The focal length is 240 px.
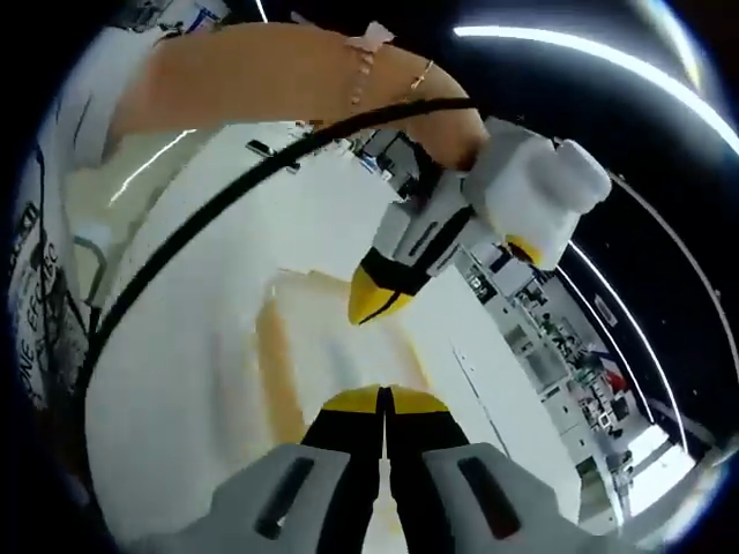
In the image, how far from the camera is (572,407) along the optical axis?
1.561 meters

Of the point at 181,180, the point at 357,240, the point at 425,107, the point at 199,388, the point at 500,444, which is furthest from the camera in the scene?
the point at 357,240

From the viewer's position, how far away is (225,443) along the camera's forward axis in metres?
0.117

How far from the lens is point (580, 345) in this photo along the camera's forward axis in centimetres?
372.5

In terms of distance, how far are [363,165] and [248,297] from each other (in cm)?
153.7

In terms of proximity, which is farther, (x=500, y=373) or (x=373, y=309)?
(x=500, y=373)

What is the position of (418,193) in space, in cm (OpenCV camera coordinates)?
(2.3, -5.5, 14.7)

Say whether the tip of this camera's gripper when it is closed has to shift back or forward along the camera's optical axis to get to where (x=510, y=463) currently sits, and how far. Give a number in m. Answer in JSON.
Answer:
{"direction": "back", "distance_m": 0.080}

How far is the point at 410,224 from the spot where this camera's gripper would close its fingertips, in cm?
9.2

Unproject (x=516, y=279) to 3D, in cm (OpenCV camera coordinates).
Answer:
(143.5, -1.0, 232.5)

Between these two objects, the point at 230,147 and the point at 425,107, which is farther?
the point at 230,147

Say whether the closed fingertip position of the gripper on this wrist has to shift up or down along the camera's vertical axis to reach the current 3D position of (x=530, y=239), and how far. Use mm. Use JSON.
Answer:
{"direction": "up", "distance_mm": 78}

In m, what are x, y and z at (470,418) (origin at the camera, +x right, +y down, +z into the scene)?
(0.154, 0.238, 0.355)

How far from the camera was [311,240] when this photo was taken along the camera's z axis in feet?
1.334

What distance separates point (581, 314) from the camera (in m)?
3.847

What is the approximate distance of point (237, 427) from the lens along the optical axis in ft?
0.436

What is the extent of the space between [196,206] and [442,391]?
455 millimetres

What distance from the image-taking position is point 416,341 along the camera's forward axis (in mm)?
419

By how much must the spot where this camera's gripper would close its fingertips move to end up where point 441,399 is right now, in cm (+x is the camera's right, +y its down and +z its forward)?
(8.2, 13.0, 21.4)

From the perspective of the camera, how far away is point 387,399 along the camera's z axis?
0.336 feet

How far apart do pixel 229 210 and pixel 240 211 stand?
20 millimetres

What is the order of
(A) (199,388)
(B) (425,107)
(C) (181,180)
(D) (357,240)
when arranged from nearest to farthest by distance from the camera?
(B) (425,107) → (A) (199,388) → (C) (181,180) → (D) (357,240)

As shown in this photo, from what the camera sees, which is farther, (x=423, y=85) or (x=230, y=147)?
(x=230, y=147)

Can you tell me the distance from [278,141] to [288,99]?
694mm

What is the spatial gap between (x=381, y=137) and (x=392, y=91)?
6648 mm

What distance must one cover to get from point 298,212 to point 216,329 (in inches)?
12.33

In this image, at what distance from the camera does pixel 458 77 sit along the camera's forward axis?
8.998ft
